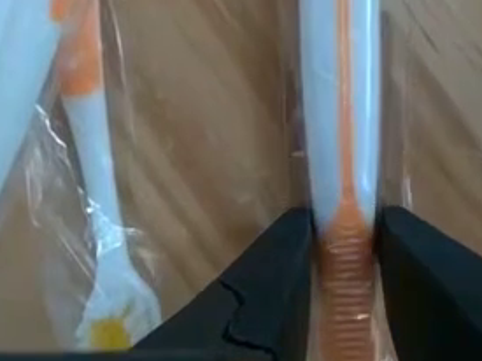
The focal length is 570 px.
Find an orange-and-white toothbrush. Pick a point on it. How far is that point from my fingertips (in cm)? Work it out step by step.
Where the fingertips would meet: at (353, 225), depth ≈ 10.9 cm
Orange-and-white toothbrush: at (340, 0), depth ≈ 9.6 cm
Forward = object depth − fingertip depth = 9.6 − 10.9 = -1.3 cm
Right of the fingertips ≈ -0.3 cm
Down from the fingertips ≈ -4.0 cm
Straight-line distance = √(forward² + right² + down²) = √((-1.3)² + (-0.3)² + (-4.0)²) = 4.2 cm
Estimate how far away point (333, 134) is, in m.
0.10
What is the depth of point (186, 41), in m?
0.10
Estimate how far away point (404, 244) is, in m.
0.09
